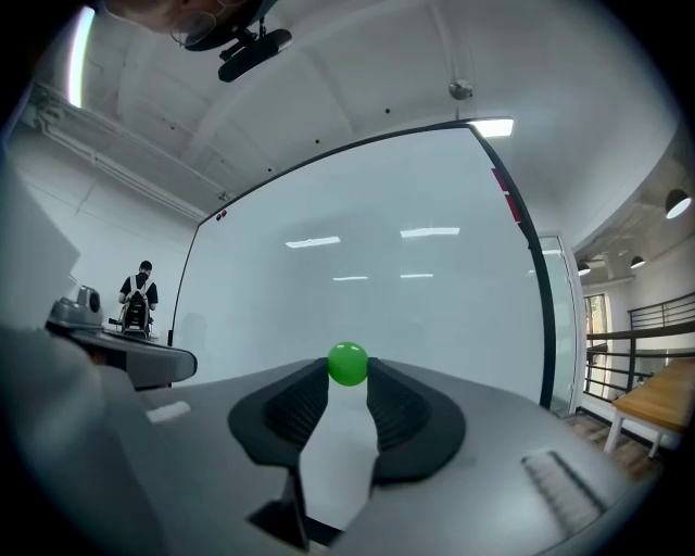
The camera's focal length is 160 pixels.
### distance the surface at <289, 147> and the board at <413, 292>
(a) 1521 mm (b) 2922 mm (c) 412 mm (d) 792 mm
(b)

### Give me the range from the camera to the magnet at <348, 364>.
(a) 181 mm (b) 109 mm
(b)

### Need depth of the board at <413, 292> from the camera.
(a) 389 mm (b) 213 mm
(b)

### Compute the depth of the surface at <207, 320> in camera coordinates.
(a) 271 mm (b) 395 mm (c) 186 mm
(b)

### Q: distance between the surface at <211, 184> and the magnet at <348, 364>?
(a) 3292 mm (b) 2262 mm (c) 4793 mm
(a)

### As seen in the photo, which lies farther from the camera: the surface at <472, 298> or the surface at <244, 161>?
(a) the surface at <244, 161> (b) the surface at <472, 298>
(a)

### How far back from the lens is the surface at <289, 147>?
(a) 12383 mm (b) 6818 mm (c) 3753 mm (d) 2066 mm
(d)

